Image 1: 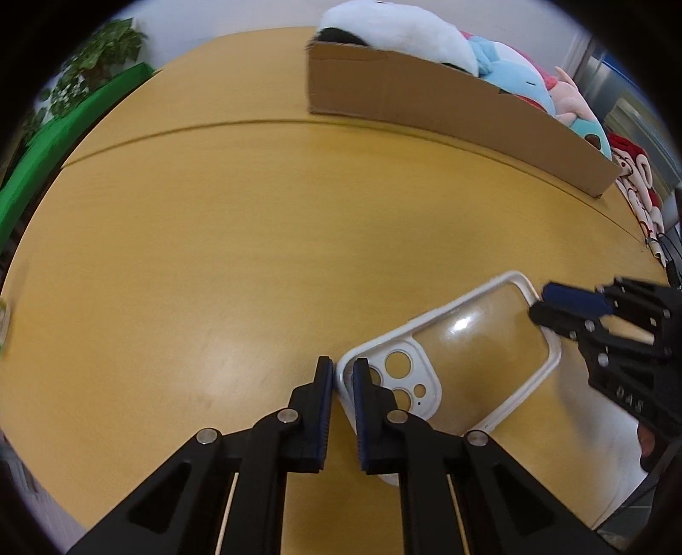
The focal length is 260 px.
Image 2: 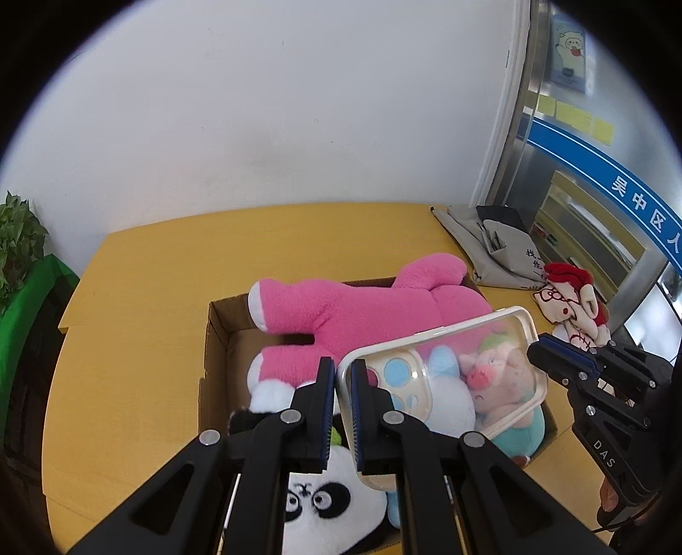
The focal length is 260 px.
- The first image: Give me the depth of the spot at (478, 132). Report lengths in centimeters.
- 22.0 centimeters from the camera.
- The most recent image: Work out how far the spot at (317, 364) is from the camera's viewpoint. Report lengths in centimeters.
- Around 29.7 centimeters.
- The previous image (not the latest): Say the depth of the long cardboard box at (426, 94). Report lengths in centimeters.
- I'd estimate 18.6 centimeters.
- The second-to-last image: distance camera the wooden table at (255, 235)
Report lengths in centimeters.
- I'd say 16.7 centimeters.
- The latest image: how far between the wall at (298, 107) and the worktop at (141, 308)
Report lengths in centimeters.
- Around 59.1 centimeters, point to point.
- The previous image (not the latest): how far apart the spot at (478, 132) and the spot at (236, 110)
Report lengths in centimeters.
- 27.6 centimeters
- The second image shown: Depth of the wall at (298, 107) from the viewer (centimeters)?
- I'd say 52.8 centimeters.
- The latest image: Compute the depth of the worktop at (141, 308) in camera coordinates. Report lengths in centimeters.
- The camera is 42.2 centimeters from the worktop at (141, 308).
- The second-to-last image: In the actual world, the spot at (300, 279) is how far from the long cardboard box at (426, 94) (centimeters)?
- Best guess: 21.1 centimeters.
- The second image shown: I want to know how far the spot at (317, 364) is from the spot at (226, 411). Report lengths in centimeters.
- It's about 14.3 centimeters.
